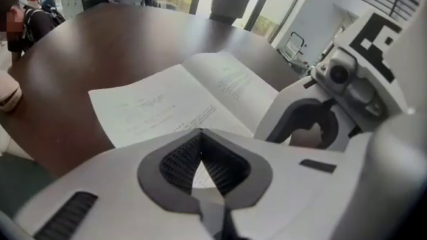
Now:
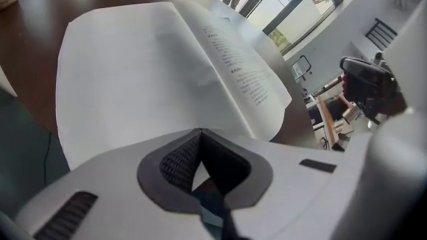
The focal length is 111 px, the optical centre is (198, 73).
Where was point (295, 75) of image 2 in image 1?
[291, 53]
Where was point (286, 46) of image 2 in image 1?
[274, 29]
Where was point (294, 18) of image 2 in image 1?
[272, 0]
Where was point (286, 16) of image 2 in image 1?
[264, 1]
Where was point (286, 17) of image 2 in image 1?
[265, 2]
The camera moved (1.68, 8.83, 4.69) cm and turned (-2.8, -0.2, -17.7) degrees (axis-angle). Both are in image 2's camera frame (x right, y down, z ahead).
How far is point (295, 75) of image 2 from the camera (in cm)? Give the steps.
Match in image 1: (291, 53)
Lens distortion: too large to triangulate
Depth by eye ≈ 238.4 cm
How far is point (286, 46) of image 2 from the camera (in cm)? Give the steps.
Match in image 1: (274, 29)
Lens distortion: too large to triangulate
Depth by eye ≈ 272.9 cm
